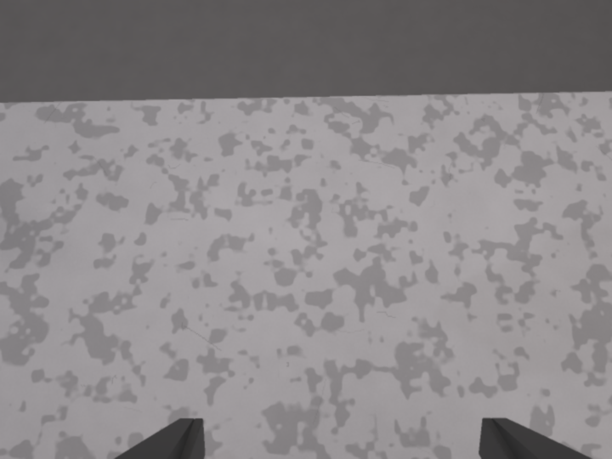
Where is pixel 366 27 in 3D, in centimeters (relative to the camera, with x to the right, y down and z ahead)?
(16.5, -55.0, 118.3)

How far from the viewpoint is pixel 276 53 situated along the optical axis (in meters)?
1.153

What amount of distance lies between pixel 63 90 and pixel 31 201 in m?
1.082

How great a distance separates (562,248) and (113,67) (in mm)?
1198

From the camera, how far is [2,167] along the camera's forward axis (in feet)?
0.697

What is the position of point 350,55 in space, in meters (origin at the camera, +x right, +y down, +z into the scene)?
(0.119, -0.462, 1.154)

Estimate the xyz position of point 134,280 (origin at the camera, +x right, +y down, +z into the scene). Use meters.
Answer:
(-0.078, 0.023, 0.197)

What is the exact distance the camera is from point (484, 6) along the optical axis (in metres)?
1.210

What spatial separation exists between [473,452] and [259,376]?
93mm

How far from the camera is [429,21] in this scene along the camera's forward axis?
1.192 metres

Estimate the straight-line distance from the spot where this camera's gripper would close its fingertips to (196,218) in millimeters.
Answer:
125

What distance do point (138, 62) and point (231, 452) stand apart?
3.842 feet

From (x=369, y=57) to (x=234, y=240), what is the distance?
1.076 meters

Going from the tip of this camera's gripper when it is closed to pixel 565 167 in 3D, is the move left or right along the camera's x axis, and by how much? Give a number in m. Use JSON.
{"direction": "right", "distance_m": 0.120}

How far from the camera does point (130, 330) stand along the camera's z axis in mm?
190

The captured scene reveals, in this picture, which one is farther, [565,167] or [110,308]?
[565,167]

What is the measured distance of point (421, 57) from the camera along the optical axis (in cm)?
115.6

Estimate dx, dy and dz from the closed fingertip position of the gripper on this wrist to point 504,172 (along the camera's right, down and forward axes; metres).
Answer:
(0.089, -0.083, 0.101)

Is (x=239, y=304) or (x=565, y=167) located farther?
(x=565, y=167)

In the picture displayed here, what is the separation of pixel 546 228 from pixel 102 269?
0.685 feet

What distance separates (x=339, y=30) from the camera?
1179 millimetres

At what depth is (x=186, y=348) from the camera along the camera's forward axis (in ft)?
0.617

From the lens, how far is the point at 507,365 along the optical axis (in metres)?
0.188
